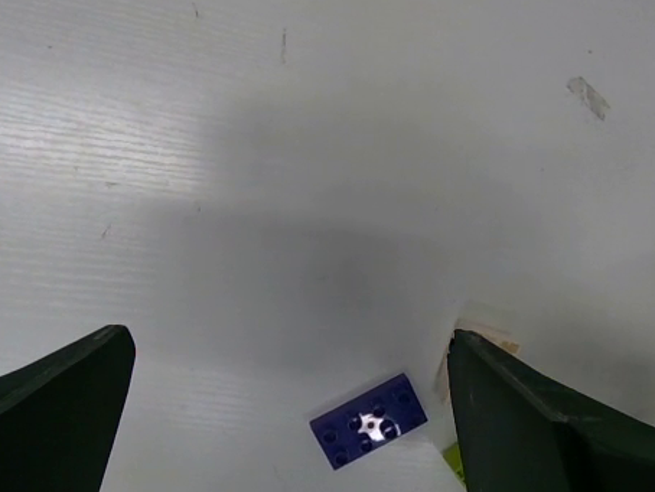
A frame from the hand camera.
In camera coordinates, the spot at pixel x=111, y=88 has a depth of 28.0 centimetres.
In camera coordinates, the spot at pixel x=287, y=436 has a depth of 32.6 centimetres.
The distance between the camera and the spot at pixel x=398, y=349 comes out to 33.1 centimetres.
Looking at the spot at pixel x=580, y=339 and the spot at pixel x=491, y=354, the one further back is the spot at pixel x=580, y=339.
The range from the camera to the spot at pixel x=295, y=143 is 30.2 centimetres.
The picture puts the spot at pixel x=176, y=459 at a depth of 31.5 centimetres.
